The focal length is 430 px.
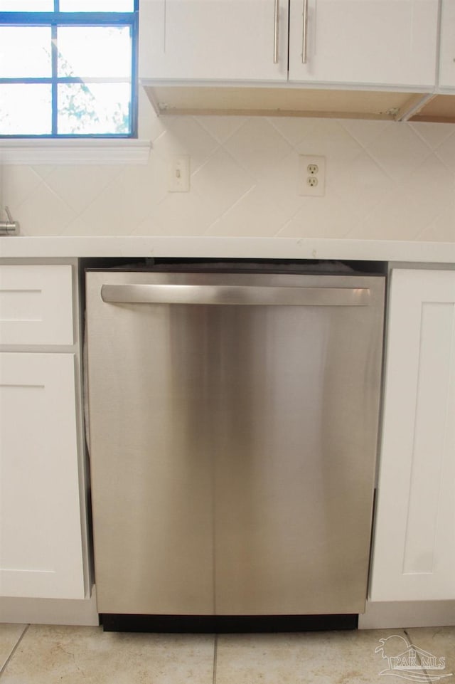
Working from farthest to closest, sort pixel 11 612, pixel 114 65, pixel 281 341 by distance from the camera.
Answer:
pixel 114 65 > pixel 11 612 > pixel 281 341

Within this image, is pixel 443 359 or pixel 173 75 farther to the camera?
pixel 173 75

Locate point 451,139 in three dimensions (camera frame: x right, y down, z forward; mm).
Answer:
(731, -663, 1411)

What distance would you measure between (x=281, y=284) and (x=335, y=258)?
0.41ft

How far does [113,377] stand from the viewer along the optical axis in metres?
0.88

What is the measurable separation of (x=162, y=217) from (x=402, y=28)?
831 millimetres

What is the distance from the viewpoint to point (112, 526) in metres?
0.92

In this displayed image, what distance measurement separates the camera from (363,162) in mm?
1411

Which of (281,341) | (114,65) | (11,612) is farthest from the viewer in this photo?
(114,65)

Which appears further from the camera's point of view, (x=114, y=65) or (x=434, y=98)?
(x=114, y=65)

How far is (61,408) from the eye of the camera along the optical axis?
0.91 metres

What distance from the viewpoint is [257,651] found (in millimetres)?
966

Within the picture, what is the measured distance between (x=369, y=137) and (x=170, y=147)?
0.64 metres

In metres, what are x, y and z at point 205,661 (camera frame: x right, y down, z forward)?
(-0.05, 0.69, 0.94)

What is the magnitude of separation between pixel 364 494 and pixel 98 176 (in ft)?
4.03

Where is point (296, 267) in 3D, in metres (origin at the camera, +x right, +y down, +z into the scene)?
(0.15, -0.16, 0.94)

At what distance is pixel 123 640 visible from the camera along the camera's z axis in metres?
0.99

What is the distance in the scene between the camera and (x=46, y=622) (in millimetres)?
1030

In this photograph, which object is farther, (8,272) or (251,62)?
(251,62)

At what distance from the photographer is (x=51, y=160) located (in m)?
1.41

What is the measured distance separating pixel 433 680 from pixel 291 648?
11.7 inches

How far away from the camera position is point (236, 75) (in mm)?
1108

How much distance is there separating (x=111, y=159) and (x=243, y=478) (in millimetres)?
1093
